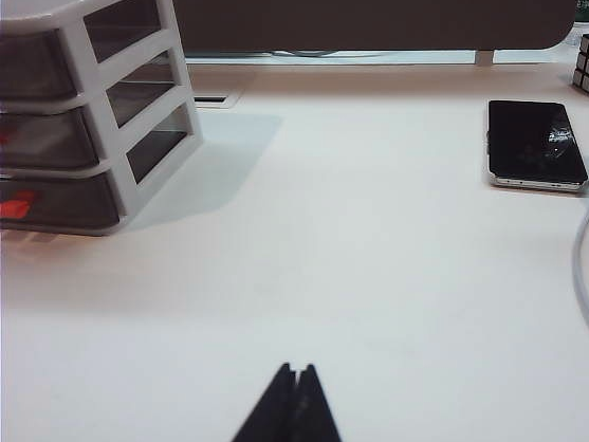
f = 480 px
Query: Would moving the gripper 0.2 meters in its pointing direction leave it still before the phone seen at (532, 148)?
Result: Yes
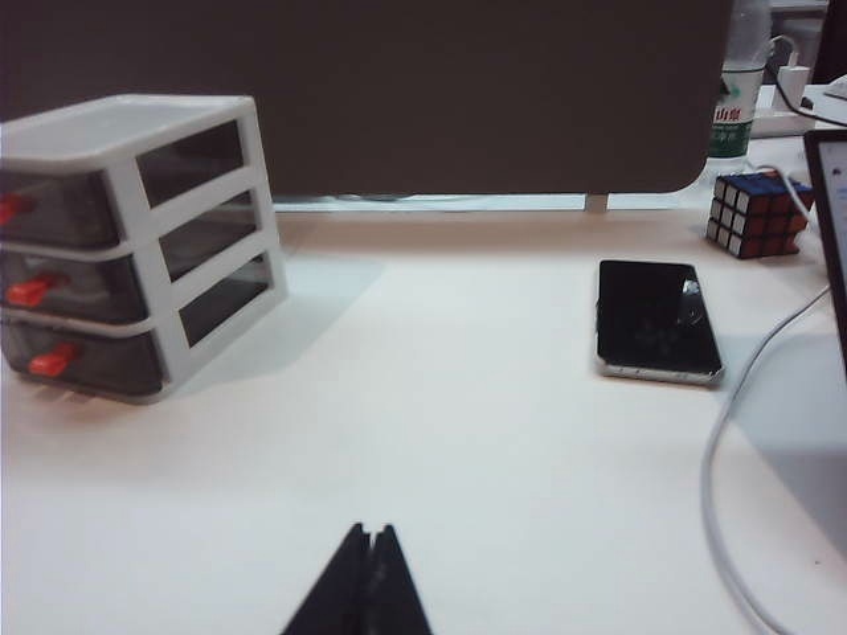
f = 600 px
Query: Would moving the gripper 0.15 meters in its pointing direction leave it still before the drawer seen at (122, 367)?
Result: Yes
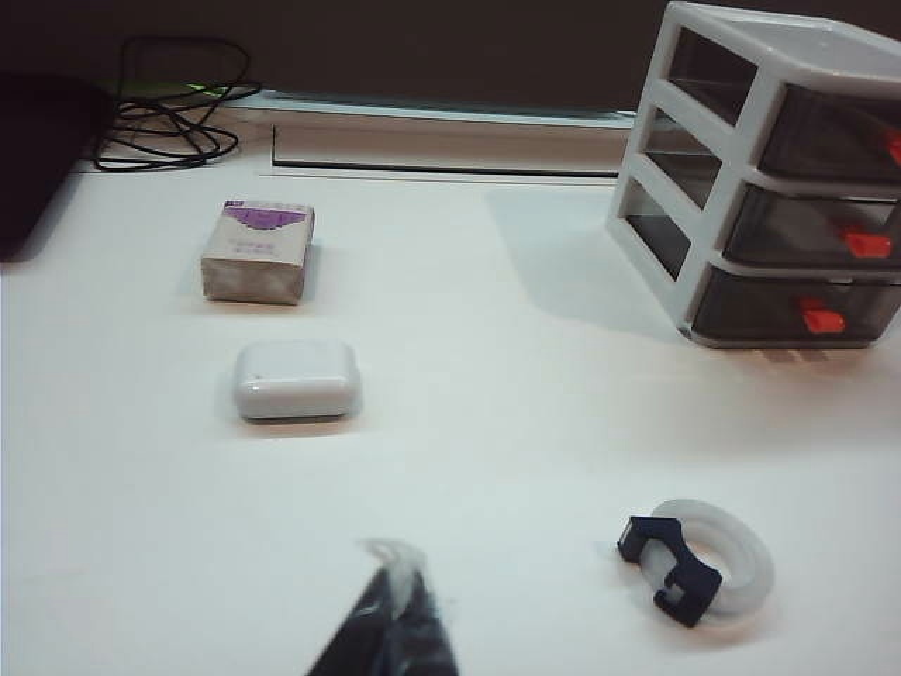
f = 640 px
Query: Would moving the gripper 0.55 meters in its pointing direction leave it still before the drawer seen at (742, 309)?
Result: No
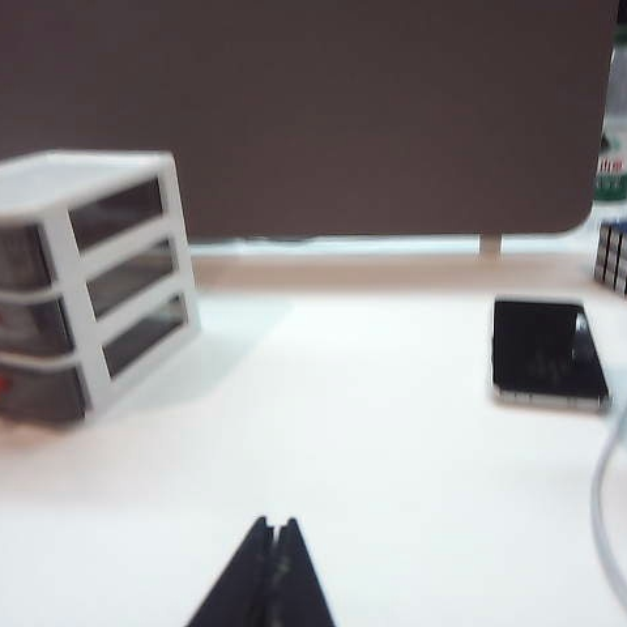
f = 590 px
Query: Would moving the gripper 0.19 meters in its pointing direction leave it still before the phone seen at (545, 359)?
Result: Yes
